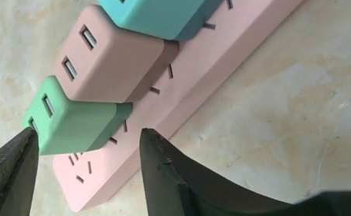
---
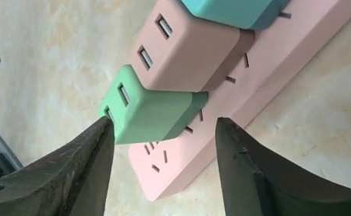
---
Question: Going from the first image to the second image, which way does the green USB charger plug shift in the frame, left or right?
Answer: right

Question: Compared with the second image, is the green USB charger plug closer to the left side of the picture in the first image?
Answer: yes

